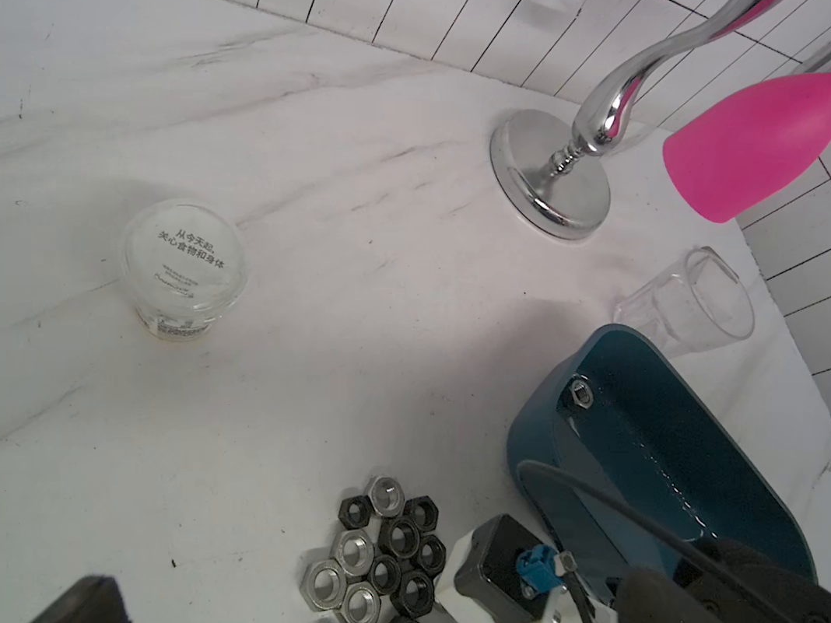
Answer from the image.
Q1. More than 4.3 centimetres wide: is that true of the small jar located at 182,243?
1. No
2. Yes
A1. 2

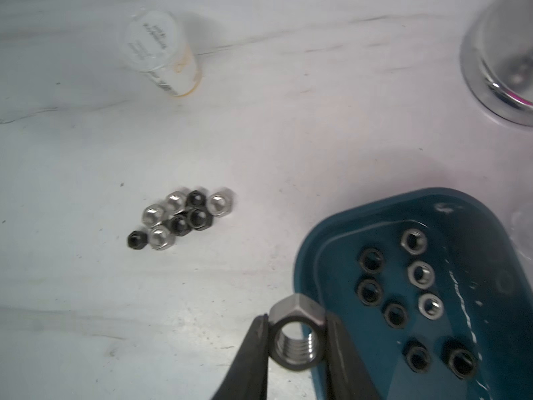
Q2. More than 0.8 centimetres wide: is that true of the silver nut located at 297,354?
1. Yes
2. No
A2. 1

